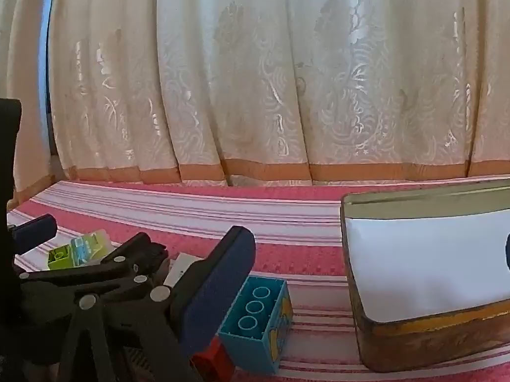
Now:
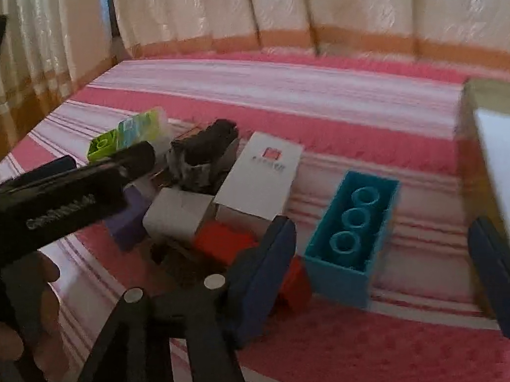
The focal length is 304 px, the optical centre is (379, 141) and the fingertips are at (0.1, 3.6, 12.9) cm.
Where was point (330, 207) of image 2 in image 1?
[236, 301]
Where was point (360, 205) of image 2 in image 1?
[258, 298]
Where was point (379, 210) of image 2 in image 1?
[272, 300]
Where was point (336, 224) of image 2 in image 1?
[242, 312]
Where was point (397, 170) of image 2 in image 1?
[295, 275]
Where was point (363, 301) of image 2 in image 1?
[271, 367]
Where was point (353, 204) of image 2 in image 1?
[253, 298]
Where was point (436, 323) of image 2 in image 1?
[333, 380]
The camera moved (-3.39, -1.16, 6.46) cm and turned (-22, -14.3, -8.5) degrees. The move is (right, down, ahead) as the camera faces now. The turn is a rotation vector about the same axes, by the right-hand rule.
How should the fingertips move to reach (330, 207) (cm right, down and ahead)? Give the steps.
In image 1: (236, 301)
Lens distortion: too large to triangulate
Depth by eye ≈ 15.0 cm
Right of the camera ≈ -2.5 cm
Down from the camera ≈ 3.4 cm
Offset = (right, down, depth) - fingertips = (-2.5, 3.4, 15.0) - (0.1, 3.6, 12.9) = (-2.6, -0.2, 2.1) cm
Would the fingertips close on that exact spot? no
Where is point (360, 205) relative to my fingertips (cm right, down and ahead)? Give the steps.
In image 1: (258, 298)
Lens distortion: too large to triangulate
Depth by eye ≈ 15.7 cm
Right of the camera = (x - centre x) × depth / focal length = (360 - 379) × 15.7 / 304 = -1.0 cm
Down from the camera = (y - centre y) × depth / focal length = (205 - 141) × 15.7 / 304 = 3.3 cm
Offset = (right, down, depth) - fingertips = (-1.0, 3.3, 15.7) - (0.1, 3.6, 12.9) = (-1.1, -0.3, 2.8) cm
Would the fingertips close on that exact spot? no
